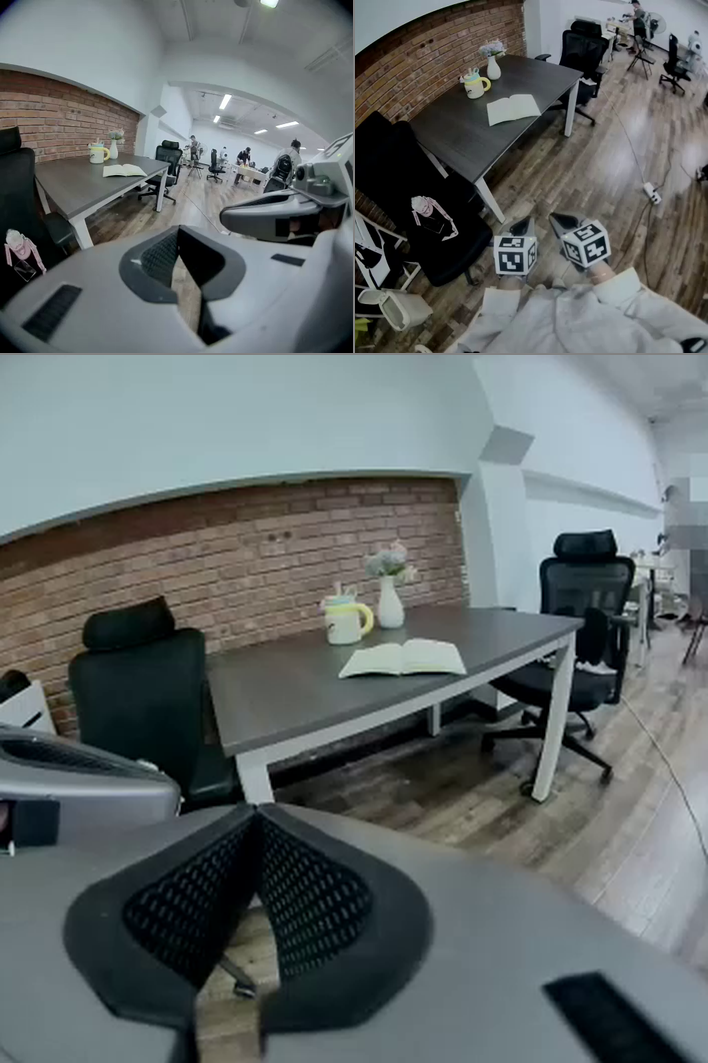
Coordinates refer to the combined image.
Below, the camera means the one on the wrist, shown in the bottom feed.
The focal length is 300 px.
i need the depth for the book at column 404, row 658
787 mm.
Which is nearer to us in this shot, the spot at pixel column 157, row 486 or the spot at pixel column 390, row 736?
The spot at pixel column 157, row 486.
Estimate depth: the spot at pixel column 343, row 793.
1512 mm.
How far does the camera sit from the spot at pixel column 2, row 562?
568 mm.
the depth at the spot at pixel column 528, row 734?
1582 mm.
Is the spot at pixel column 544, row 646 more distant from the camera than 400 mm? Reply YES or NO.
YES.
